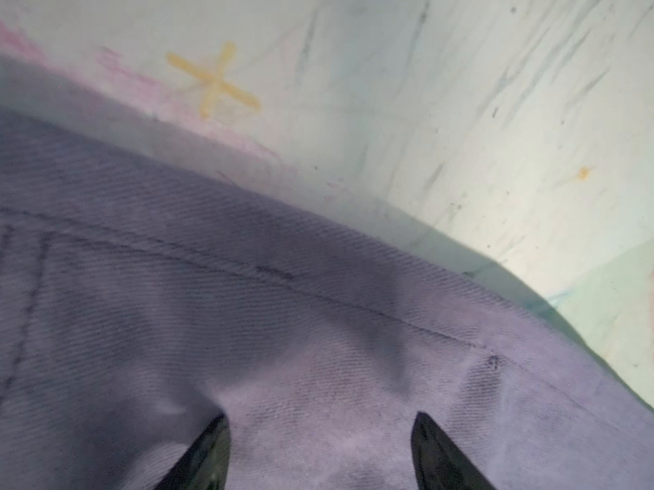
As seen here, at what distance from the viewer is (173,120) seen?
0.075 m

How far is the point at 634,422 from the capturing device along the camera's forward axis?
15.8 centimetres

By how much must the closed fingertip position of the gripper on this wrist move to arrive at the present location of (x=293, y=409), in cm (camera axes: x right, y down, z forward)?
(-1.0, 0.0, 0.5)

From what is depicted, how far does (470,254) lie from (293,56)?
0.294 ft

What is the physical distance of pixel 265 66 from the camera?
0.256 ft

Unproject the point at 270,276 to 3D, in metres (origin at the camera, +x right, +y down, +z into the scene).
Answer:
(-0.018, 0.010, 0.087)

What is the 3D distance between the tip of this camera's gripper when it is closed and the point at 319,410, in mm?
7

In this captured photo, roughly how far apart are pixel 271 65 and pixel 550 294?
0.143m

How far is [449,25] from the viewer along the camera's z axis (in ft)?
0.294

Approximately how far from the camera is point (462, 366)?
11.4cm

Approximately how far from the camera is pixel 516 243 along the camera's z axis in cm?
11.4

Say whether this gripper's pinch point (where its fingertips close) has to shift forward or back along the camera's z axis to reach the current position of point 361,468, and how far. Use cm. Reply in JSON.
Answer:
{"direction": "forward", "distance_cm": 2.0}

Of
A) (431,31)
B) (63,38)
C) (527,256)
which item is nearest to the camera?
(63,38)

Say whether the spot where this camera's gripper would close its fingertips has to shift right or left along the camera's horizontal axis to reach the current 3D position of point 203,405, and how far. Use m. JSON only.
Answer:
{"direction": "left", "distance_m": 0.038}

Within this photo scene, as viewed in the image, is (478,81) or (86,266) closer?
(86,266)

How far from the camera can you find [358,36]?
0.083 metres

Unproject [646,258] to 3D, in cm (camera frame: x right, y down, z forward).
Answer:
(15.7, 0.6, 13.8)

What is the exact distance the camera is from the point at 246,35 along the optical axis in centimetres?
7.6

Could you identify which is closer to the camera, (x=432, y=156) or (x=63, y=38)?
(x=63, y=38)

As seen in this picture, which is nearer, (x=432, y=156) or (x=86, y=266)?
(x=86, y=266)

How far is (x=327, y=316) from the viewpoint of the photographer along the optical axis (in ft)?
0.307

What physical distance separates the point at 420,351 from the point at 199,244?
8.8 centimetres

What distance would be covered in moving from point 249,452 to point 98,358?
5.7 cm

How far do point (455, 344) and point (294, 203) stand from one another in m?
0.084

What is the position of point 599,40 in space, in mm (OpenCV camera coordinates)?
(98, -69, 105)

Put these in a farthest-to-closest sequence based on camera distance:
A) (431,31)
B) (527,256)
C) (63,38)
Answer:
(527,256) → (431,31) → (63,38)
